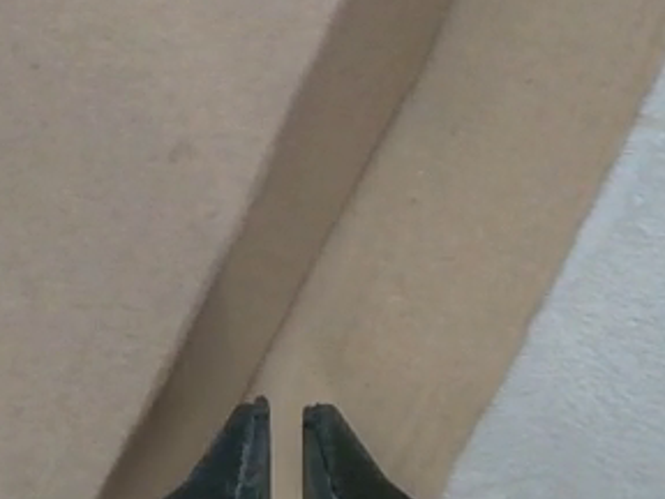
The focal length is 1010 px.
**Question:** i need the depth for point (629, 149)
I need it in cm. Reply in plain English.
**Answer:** Looking through the camera, point (629, 149) is about 18.1cm away.

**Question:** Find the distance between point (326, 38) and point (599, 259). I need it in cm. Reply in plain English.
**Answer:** As the crow flies, point (326, 38) to point (599, 259) is 7.9cm.

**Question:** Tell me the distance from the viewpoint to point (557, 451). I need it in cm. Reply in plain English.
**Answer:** The camera sees point (557, 451) at a depth of 18.8cm.

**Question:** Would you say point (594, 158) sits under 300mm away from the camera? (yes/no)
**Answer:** Yes.

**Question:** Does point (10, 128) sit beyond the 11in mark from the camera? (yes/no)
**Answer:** No.

